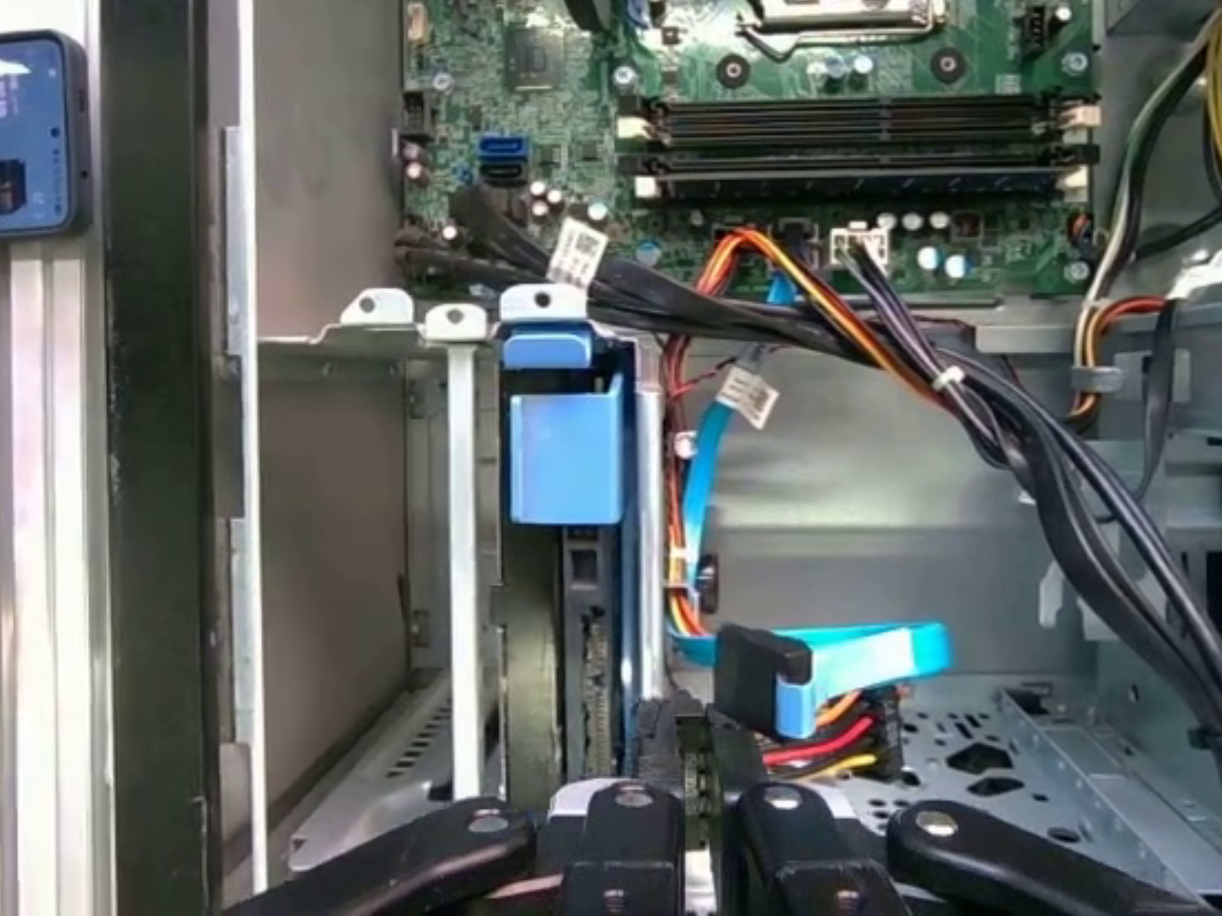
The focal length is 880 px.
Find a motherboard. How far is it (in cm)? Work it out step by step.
Location: (823, 49)
Endpoints: (404, 75), (1094, 75)
Apparent size = 1094 − 404 = 690 px
Real size ≈ 24.5 cm
Distance = focal length × real size ÷ apparent size = 880 × 24.5 ÷ 690 = 31.2 cm
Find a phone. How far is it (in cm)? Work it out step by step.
Location: (9, 174)
Endpoints: (9, 34), (9, 240)
Apparent size = 240 − 34 = 206 px
Real size ≈ 8.0 cm
Distance = focal length × real size ÷ apparent size = 880 × 8.0 ÷ 206 = 34.2 cm
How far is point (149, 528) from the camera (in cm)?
16.5
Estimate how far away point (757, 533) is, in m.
0.331
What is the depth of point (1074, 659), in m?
0.322
